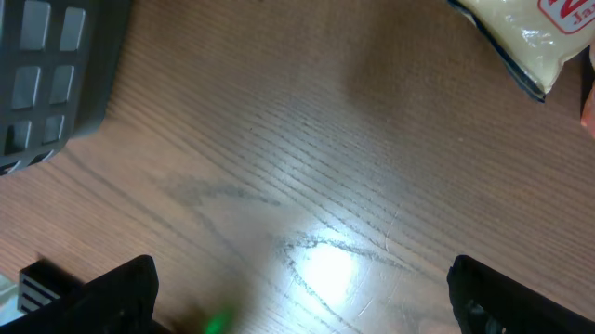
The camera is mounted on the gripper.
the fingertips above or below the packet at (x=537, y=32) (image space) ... below
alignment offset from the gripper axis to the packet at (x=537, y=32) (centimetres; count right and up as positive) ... 10.6, 6.8
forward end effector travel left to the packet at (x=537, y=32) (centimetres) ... 7.4
